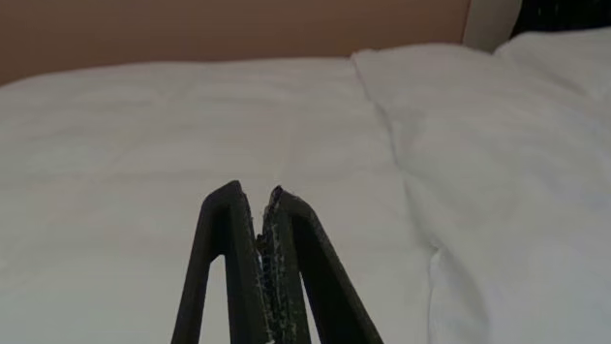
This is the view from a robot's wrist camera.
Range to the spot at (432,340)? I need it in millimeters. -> That's 570 millimeters.
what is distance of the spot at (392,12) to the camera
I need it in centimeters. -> About 277.7 centimeters.
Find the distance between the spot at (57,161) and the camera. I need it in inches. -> The camera is 42.3 inches from the spot at (57,161).
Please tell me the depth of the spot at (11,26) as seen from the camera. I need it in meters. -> 2.690 meters or so.
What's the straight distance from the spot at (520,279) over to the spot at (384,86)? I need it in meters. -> Close to 0.962 meters.
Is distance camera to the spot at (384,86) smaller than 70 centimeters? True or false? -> false
